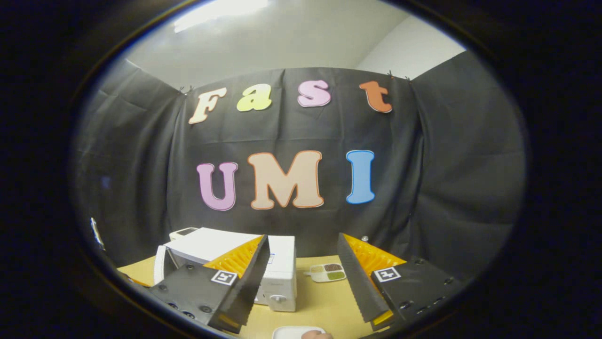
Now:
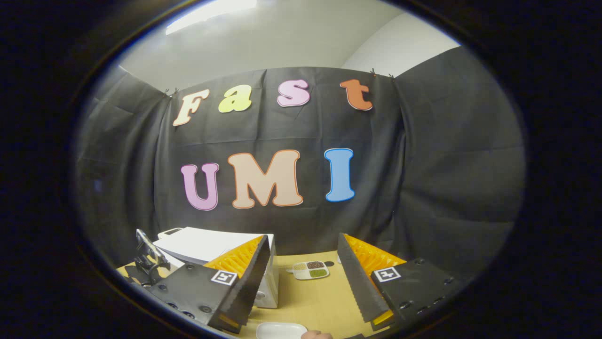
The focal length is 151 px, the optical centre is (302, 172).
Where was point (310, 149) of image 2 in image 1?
[331, 150]
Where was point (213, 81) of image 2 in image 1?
[230, 79]
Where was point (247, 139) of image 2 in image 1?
[268, 139]
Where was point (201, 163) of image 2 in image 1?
[219, 162]
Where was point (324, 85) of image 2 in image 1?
[344, 87]
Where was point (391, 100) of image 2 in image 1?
[409, 102]
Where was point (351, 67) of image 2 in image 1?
[367, 68]
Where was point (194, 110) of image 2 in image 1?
[210, 108]
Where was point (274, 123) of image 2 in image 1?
[295, 123]
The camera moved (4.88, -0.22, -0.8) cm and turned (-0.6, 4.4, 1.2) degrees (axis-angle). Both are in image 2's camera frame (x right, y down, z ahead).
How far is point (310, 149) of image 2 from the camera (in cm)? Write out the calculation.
Match in image 1: (331, 150)
Lens distortion: small
Corrected for the turn = (331, 150) rotated by (0.6, -4.4, -1.2) degrees = (319, 148)
Parallax in x = 319 − 310 = 9 px, too small to triangulate
Estimated depth ≈ 74.8 cm
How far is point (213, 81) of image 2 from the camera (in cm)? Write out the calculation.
Match in image 1: (230, 79)
Lens distortion: too large to triangulate
Estimated depth ≈ 73.9 cm
